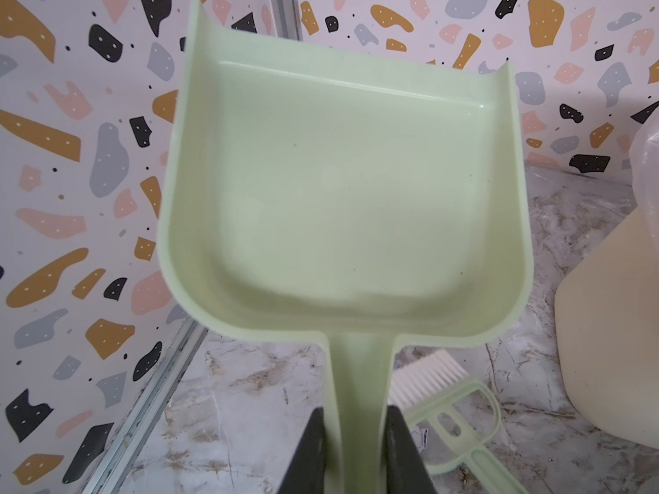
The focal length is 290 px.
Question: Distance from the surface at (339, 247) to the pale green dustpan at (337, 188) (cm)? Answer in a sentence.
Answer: As the crow flies, the pale green dustpan at (337, 188) to the surface at (339, 247) is 2.4 centimeters.

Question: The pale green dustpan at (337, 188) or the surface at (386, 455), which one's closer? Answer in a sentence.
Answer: Looking at the surface at (386, 455) and the pale green dustpan at (337, 188), the camera sits closer to the surface at (386, 455).

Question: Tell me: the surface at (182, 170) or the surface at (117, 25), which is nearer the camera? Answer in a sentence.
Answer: The nearer to the camera, of the surface at (182, 170) and the surface at (117, 25), is the surface at (182, 170).

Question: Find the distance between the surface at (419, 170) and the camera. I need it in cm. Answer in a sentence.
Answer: The range from the camera to the surface at (419, 170) is 13.0 centimeters.

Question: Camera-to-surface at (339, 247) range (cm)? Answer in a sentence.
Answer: The distance from the camera to the surface at (339, 247) is 12.3 centimeters.

